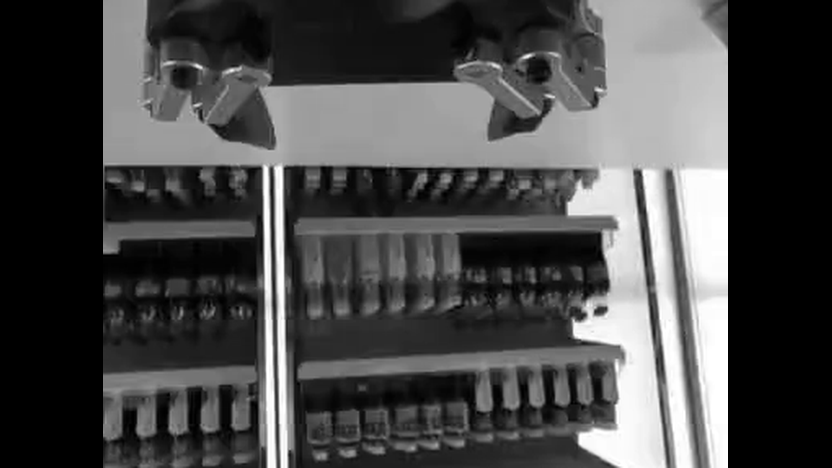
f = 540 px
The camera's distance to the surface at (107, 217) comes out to 1.40 meters.
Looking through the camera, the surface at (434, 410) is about 1.41 meters away.
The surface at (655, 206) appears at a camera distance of 2.34 meters.
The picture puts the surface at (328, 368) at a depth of 1.33 meters.
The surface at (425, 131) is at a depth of 0.56 meters.
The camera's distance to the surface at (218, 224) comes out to 1.28 meters.
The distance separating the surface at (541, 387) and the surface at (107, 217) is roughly 1.25 meters.
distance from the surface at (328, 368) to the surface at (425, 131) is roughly 0.92 meters
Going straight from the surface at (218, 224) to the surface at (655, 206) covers 1.83 meters.
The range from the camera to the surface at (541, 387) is 1.47 meters.
